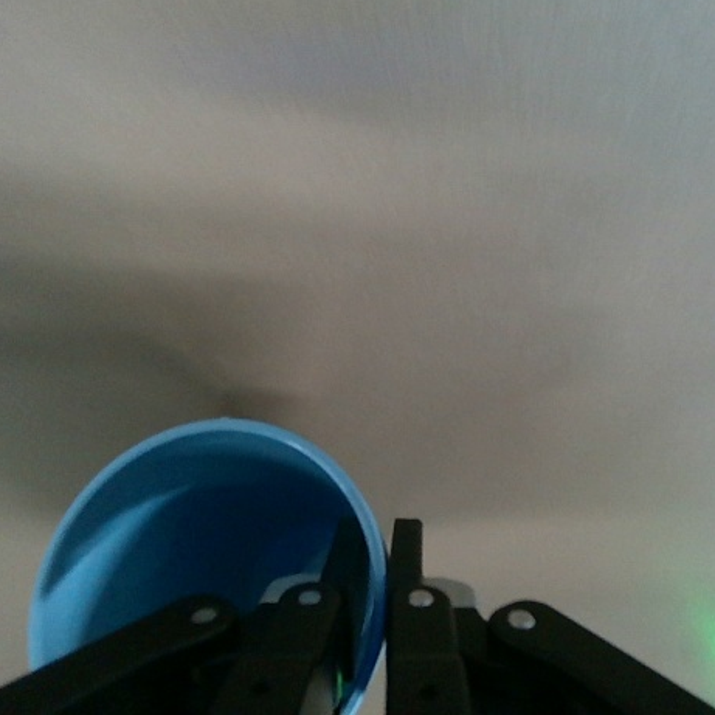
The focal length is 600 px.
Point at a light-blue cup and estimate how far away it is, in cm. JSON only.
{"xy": [224, 506], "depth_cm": 17.4}
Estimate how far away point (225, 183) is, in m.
0.143
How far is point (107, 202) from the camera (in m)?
0.139
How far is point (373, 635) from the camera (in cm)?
12.3
